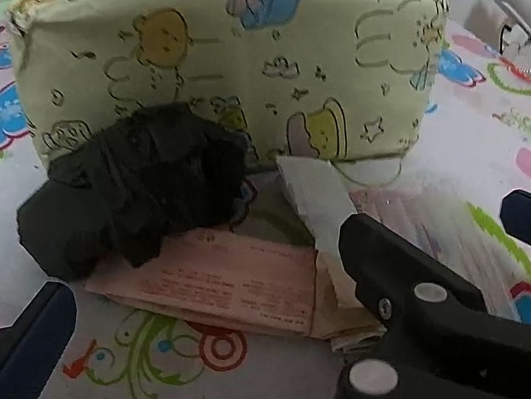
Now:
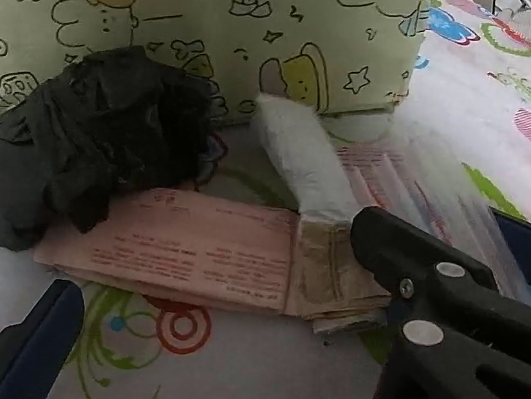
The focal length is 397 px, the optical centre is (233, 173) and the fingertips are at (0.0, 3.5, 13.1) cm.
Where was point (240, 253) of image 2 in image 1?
[271, 284]
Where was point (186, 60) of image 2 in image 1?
[223, 114]
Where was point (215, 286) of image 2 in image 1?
[250, 313]
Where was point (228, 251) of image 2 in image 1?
[261, 283]
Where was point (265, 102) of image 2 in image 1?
[290, 160]
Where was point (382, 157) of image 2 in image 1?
[394, 199]
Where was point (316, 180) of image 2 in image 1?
[331, 223]
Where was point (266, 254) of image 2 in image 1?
[294, 285]
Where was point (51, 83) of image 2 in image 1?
[105, 134]
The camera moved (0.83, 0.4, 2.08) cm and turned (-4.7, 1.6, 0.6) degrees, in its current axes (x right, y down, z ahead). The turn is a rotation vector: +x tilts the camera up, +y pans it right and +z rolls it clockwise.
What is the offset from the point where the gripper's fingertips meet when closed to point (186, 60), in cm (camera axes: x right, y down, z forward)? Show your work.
In image 1: (223, 114)
Lens distortion: small
Without the rotation = (223, 114) rotated by (4.7, -1.6, -0.6) degrees = (211, 80)
Parallax in x = 211 − 186 = 25 px
Pixels from centre = 211 − 233 = -22 px
Depth = (focal length × move right − pixels from centre × move ahead) ÷ parallax = (397 × 0.83 − (-22) × 2.08) ÷ 25 = (329.51 − (-45.76)) ÷ 25 = 375.27 ÷ 25 = 15.0 cm
Right of the camera = (x − centre x) × depth ÷ focal length = (186 − 233) × 15.0 ÷ 397 = -1.8 cm
Down from the camera = (y − centre y) × depth ÷ focal length = (60 − 173) × 15.0 ÷ 397 = -4.3 cm
Offset = (right, down, depth) − fingertips = (-1.8, -4.3, 15.0) − (0.0, 3.5, 13.1) = (-1.8, -7.8, 1.9) cm
Would closing now pinch that exact spot? no
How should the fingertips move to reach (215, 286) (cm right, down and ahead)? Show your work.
In image 1: (250, 313)
Lens distortion: small
Without the rotation = (250, 313) rotated by (4.7, -1.6, -0.6) degrees = (240, 277)
Parallax in x = 240 − 215 = 25 px
Pixels from centre = 240 − 233 = 7 px
Depth = (focal length × move right − pixels from centre × move ahead) ÷ parallax = (397 × 0.83 − 7 × 2.08) ÷ 25 = (329.51 − 14.56) ÷ 25 = 314.95 ÷ 25 = 12.6 cm
Right of the camera = (x − centre x) × depth ÷ focal length = (215 − 233) × 12.6 ÷ 397 = -0.6 cm
Down from the camera = (y − centre y) × depth ÷ focal length = (286 − 173) × 12.6 ÷ 397 = 3.6 cm
Offset = (right, down, depth) − fingertips = (-0.6, 3.6, 12.6) − (0.0, 3.5, 13.1) = (-0.6, 0.1, -0.5) cm
Would closing now pinch that exact spot? yes
